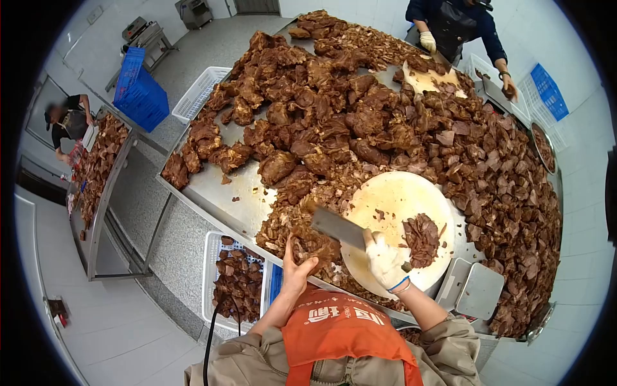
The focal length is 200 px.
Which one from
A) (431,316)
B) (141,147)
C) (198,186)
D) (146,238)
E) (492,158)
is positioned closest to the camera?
(431,316)

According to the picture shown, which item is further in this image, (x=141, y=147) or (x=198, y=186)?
(x=141, y=147)

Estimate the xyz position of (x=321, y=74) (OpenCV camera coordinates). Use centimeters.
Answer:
(0.9, -47.2, 67.5)

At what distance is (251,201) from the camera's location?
0.670 metres

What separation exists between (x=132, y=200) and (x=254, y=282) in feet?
6.188

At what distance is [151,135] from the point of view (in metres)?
1.745

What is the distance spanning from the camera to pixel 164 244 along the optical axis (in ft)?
4.780

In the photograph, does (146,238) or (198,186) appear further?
(146,238)

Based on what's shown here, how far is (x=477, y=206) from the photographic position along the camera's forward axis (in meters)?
0.588

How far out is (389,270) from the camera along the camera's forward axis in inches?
15.90

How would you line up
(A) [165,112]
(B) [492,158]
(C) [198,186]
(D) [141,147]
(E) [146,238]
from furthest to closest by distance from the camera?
(A) [165,112] → (D) [141,147] → (E) [146,238] → (C) [198,186] → (B) [492,158]

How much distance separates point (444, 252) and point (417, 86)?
73.5 centimetres

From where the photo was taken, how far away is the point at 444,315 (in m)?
0.310

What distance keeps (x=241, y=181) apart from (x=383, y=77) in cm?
81.5

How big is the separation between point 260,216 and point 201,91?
1712 millimetres

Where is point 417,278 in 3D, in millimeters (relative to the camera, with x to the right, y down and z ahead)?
(336, 285, 577)

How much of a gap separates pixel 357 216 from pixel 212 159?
1.876 feet

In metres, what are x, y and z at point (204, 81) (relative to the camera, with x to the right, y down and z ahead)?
(-1.121, -1.115, 1.463)

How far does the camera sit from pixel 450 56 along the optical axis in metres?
0.747

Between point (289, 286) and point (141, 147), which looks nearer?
point (289, 286)

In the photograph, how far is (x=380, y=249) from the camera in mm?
421

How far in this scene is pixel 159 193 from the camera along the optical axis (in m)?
1.599

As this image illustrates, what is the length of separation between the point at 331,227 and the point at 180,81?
9.679 ft
